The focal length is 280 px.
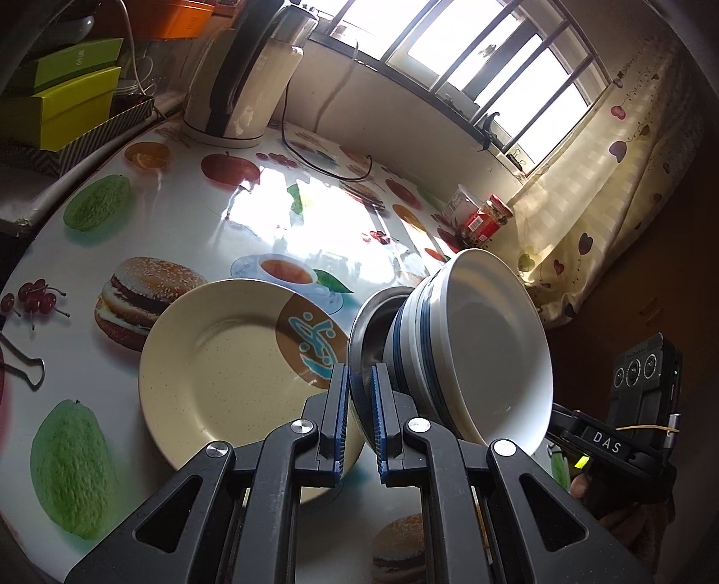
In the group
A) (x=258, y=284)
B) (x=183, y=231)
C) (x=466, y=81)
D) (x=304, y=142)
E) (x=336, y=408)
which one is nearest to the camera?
(x=336, y=408)

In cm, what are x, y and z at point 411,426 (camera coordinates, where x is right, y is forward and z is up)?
(1.6, 7.5, -4.0)

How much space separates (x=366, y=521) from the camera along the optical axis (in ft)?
0.490

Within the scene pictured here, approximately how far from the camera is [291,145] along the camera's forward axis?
44.5 cm

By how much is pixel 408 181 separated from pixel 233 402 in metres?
0.663

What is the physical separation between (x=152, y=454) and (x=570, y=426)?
24.9 cm

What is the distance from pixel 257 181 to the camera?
318 millimetres

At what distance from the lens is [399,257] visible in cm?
38.6

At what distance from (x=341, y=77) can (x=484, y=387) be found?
2.048 ft

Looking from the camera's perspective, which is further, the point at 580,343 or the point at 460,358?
the point at 580,343

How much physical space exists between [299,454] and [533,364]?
15.0 cm

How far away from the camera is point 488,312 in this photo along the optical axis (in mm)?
152

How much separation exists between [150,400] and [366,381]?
0.371ft

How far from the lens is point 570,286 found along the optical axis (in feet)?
2.175

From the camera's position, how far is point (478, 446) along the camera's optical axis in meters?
0.067

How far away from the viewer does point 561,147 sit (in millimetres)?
538

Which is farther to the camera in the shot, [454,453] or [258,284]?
[258,284]

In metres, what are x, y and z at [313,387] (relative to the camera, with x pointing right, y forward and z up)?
(-0.031, 0.176, -0.064)

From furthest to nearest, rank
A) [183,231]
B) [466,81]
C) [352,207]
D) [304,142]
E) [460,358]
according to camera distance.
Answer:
[466,81]
[304,142]
[352,207]
[183,231]
[460,358]

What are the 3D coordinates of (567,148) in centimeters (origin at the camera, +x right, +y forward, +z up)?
(56.3, 52.0, 39.6)

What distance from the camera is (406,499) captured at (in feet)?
0.573

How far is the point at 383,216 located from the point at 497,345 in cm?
33.6

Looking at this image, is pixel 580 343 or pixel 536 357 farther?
pixel 580 343
